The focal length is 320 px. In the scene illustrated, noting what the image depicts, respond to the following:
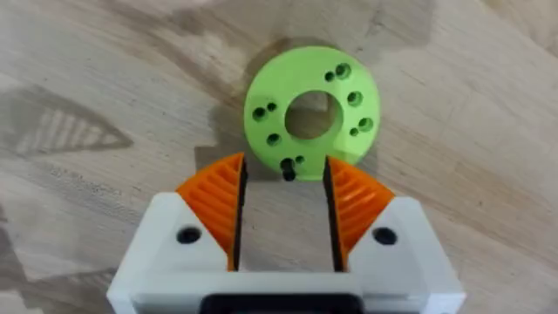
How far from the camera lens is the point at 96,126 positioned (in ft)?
0.69

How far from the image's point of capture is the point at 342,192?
5.88 inches

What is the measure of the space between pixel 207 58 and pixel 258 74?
0.121 feet

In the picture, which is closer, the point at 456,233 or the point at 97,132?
the point at 97,132

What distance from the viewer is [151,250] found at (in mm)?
111

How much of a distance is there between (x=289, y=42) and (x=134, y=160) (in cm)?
13.1

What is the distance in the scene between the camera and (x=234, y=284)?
95 millimetres

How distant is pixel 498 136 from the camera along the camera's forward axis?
241 mm

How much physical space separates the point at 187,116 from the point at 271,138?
58mm

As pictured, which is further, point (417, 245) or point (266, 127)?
point (266, 127)

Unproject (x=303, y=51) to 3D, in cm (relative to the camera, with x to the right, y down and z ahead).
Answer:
(1.2, -6.0, 18.9)

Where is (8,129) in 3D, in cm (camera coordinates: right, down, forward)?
(-17.6, -1.5, 20.4)

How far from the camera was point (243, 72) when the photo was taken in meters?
0.21

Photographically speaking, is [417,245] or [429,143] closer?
[417,245]

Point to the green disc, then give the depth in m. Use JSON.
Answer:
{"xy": [311, 118], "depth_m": 0.221}

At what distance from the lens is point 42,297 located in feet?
0.81

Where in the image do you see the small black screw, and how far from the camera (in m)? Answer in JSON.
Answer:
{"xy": [288, 170], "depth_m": 0.208}

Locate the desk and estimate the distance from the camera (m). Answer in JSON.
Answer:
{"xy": [87, 71], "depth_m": 0.198}

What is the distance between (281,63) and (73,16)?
0.12m

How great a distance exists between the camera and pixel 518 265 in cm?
28.5
